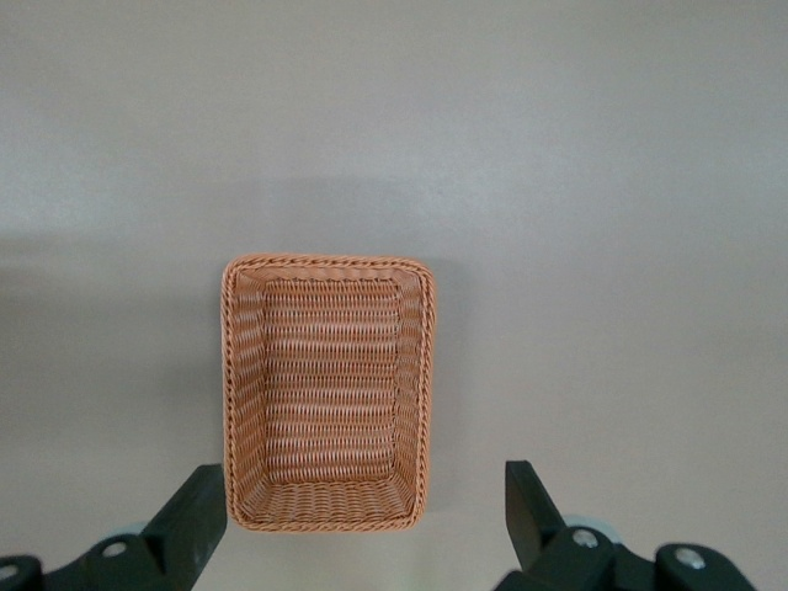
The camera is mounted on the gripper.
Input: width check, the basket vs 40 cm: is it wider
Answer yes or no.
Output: No
